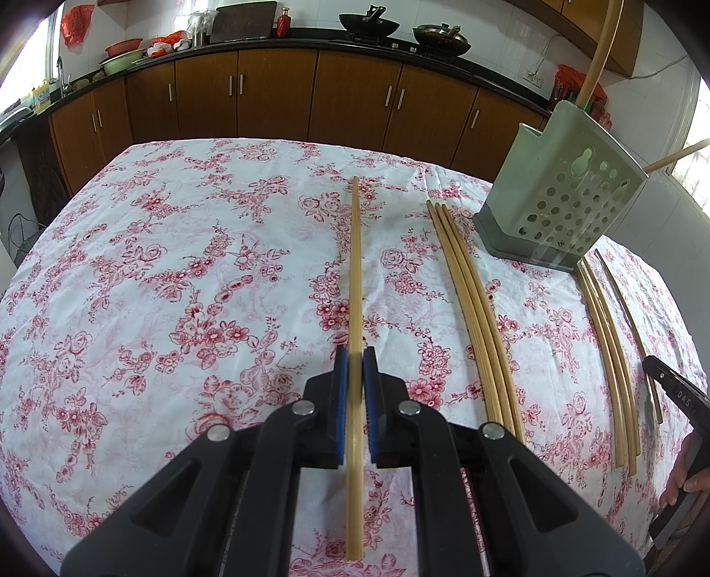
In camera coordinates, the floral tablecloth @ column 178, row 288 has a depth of 13.2 centimeters.
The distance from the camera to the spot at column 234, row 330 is 12.5 centimeters.
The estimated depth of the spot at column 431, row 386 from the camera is 12.5 centimeters.
